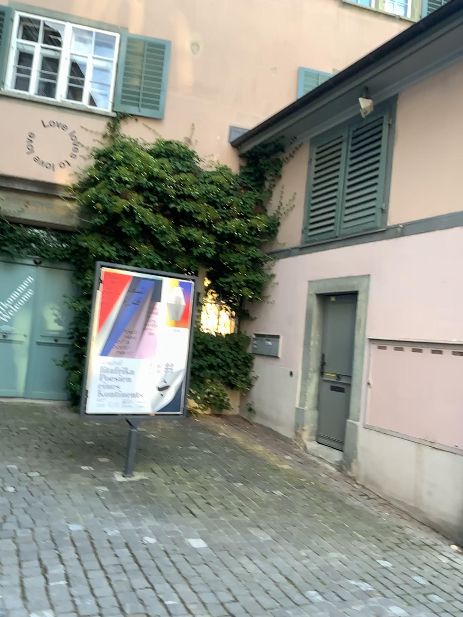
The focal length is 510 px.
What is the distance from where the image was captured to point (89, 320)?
462 cm

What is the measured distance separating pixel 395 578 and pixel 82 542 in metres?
2.11

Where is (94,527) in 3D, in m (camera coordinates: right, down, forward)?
(-0.92, 1.52, 3.45)

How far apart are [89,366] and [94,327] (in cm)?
35

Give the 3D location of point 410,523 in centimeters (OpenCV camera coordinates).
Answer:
(161, 199, 461)

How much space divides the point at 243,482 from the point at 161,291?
199 cm

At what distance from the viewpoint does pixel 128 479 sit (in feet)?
14.5

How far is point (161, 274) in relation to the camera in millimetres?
4988

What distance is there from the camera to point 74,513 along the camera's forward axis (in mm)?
3635

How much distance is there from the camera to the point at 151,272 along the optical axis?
4977 millimetres

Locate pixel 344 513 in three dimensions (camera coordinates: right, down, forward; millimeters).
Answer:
(1012, 1875, 4547)

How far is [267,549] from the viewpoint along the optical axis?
3.59 m

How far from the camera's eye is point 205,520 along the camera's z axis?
387cm

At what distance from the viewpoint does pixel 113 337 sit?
15.4 feet

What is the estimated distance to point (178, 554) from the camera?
10.7 ft
